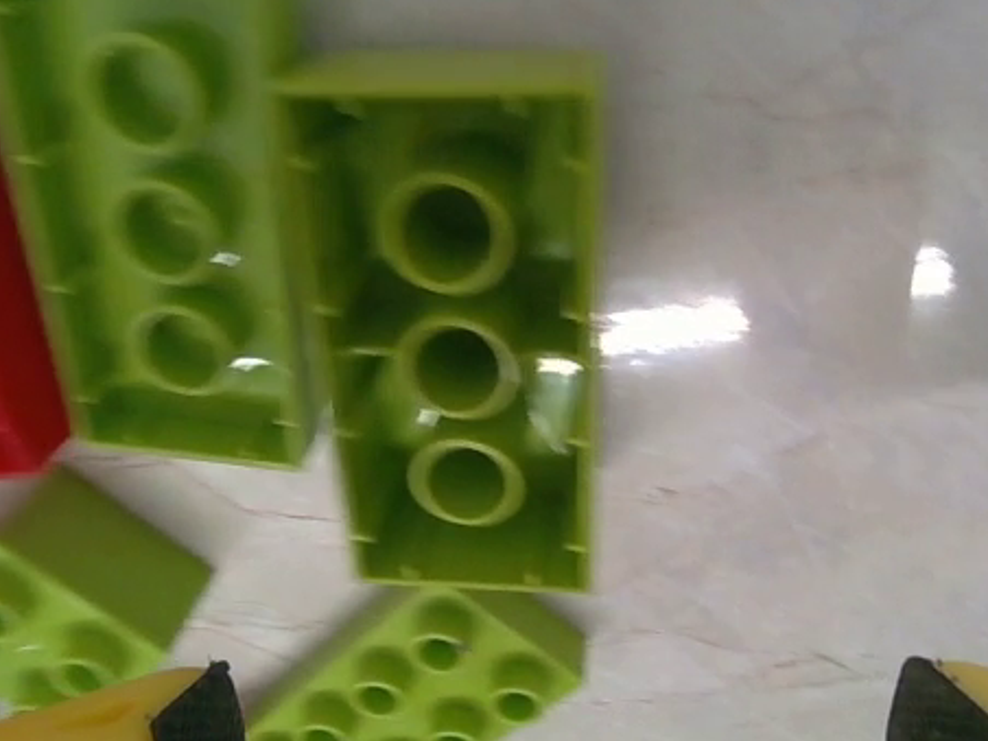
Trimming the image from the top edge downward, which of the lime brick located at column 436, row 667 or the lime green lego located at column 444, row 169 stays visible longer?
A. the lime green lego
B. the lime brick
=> B
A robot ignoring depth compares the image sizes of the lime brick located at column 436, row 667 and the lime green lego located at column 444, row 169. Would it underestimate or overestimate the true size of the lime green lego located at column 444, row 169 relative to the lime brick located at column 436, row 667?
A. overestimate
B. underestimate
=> A
